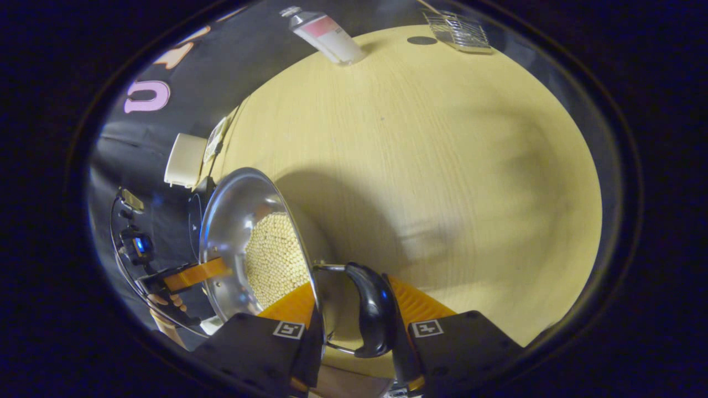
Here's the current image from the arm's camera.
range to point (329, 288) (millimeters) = 117
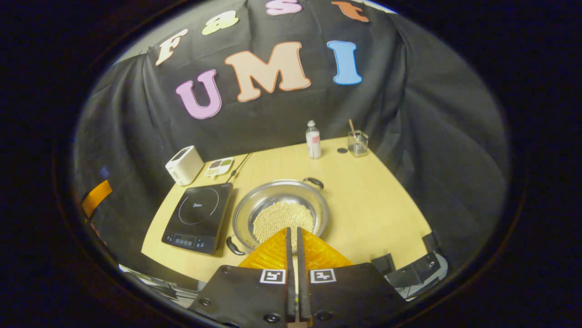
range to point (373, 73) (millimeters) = 513
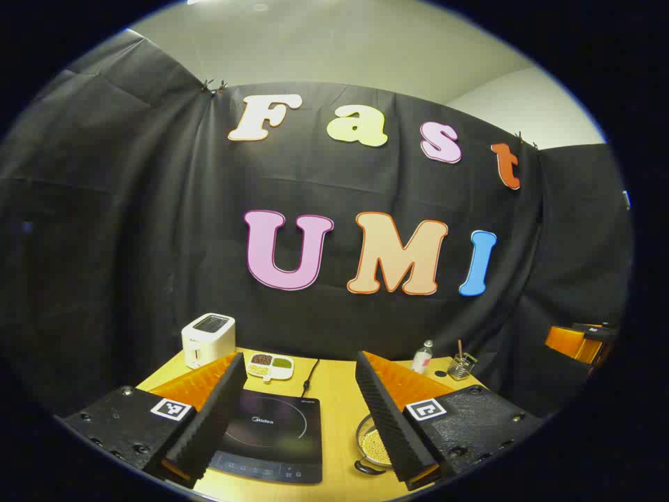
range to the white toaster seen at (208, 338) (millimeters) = 496
